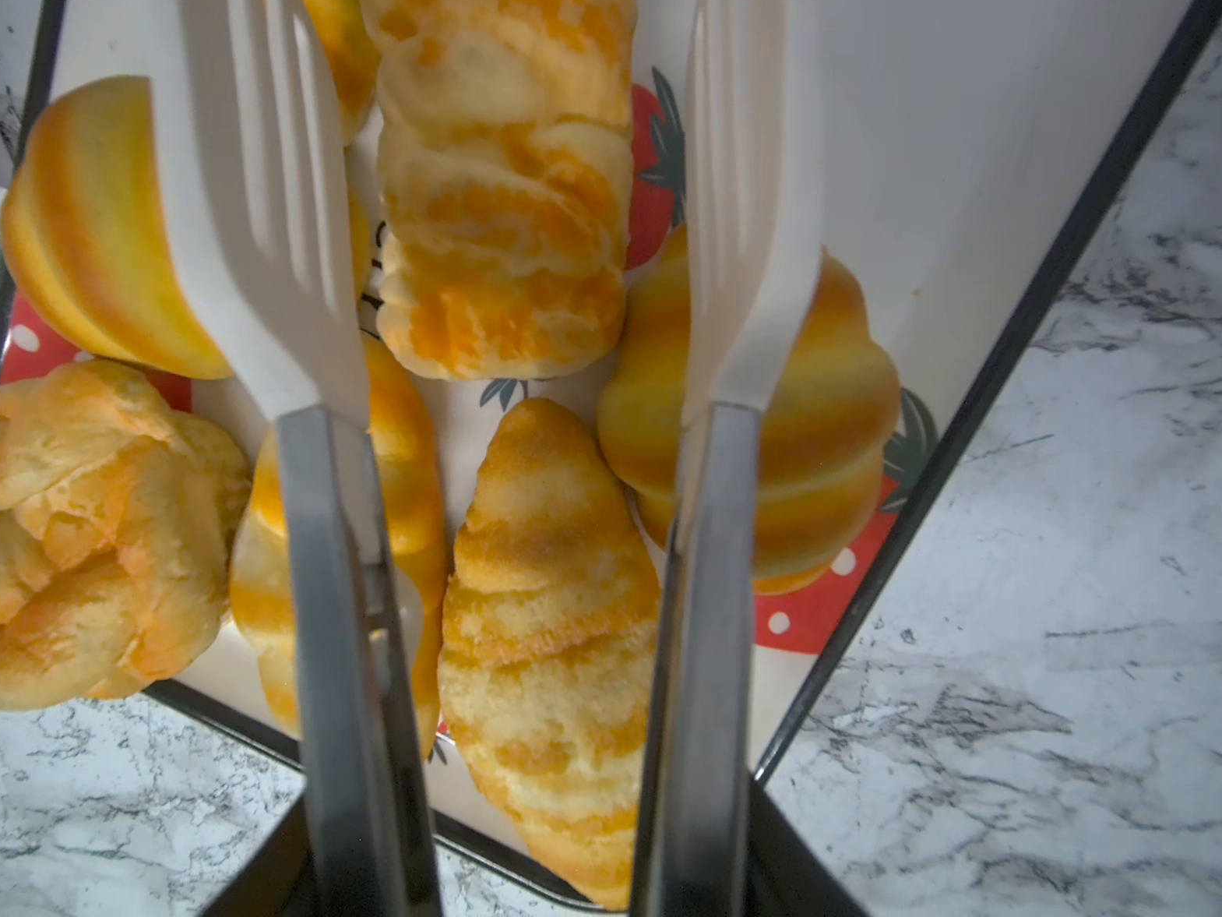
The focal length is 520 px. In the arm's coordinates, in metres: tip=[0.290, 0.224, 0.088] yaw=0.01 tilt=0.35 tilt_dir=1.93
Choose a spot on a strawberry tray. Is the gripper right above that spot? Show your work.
Strawberry tray: at (964, 143)
Where the gripper would land: (549, 640)
Offset right in the image ≈ 0.103 m
Offset up in the image ≈ 0.114 m
Image right, in the arm's axes = (cos(yaw), sin(yaw)) = (cos(0.01), sin(0.01)) = (1.000, 0.010)
Image up, in the arm's axes = (-sin(yaw), cos(yaw)) = (-0.010, 1.000)
Move = offset right × image right + offset up × image up = 0.103 × (1.000, 0.010) + 0.114 × (-0.010, 1.000) = (0.102, 0.115) m
Goal = tip + move = (0.290, 0.224) + (0.102, 0.115) = (0.392, 0.339) m
Distance to move = √(0.102² + 0.115²) = 0.154 m
Lined up (within 0.02 m)? 0.154 ≥ 0.02, so no
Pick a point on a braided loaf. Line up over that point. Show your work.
Braided loaf: at (501, 209)
Where the gripper would land: (549, 640)
Offset right in the image ≈ -0.009 m
Offset up in the image ≈ 0.089 m
Image right, in the arm's axes = (cos(yaw), sin(yaw)) = (cos(0.01), sin(0.01)) = (1.000, 0.010)
Image up, in the arm's axes = (-sin(yaw), cos(yaw)) = (-0.010, 1.000)
Move = offset right × image right + offset up × image up = -0.009 × (1.000, 0.010) + 0.089 × (-0.010, 1.000) = (-0.010, 0.089) m
Goal = tip + move = (0.290, 0.224) + (-0.010, 0.089) = (0.280, 0.313) m
Distance to move = √((-0.010)² + 0.089²) = 0.090 m
Lined up before the move (within 0.02 m)? 0.090 ≥ 0.02, so no
